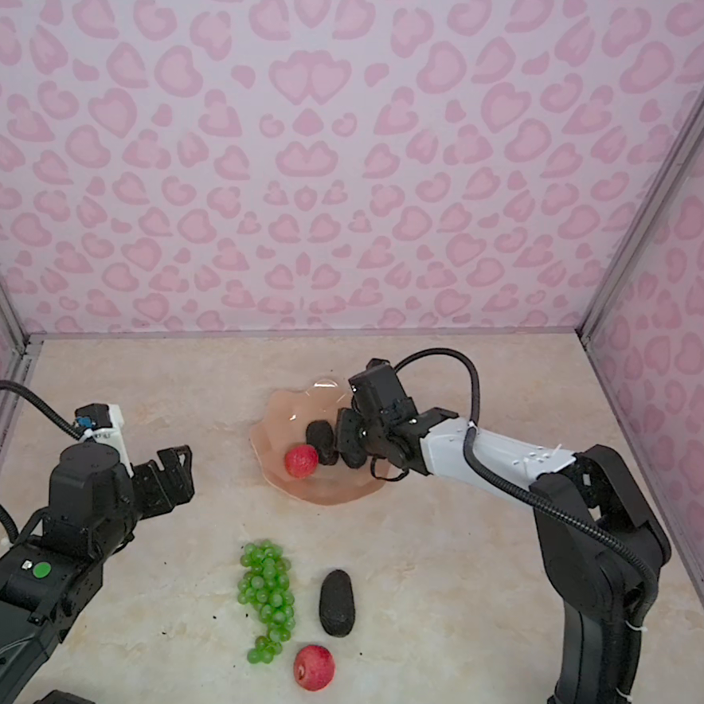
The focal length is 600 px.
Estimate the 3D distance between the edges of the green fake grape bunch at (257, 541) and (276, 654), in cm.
15.5
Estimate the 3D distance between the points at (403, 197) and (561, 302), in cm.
43.0
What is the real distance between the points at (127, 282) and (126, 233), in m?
0.110
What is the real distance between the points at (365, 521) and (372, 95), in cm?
66.4
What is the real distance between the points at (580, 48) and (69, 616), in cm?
98.7
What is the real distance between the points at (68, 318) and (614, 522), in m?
1.049
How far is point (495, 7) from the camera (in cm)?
82.5
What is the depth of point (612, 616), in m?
0.528
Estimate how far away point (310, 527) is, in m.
0.961
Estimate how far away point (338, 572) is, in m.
0.888
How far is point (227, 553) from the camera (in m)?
0.931
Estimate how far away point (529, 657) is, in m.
0.835
